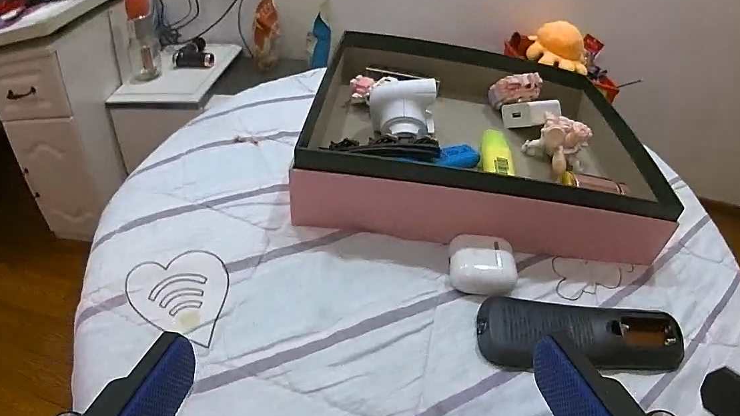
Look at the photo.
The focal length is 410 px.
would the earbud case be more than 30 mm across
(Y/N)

Y

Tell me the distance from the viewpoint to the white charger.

roughly 354 mm

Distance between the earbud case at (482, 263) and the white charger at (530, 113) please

roughly 191 mm

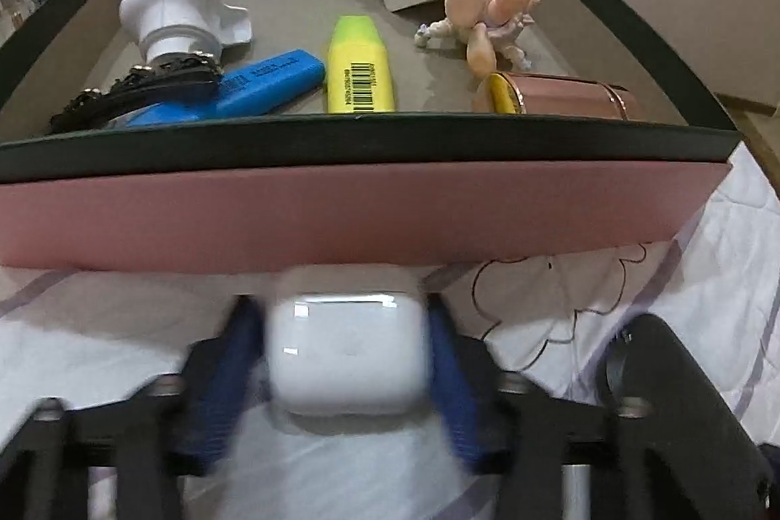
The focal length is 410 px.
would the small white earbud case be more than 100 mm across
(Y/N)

N

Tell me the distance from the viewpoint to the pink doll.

roughly 153 mm

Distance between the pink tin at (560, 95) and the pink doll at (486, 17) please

roughly 64 mm

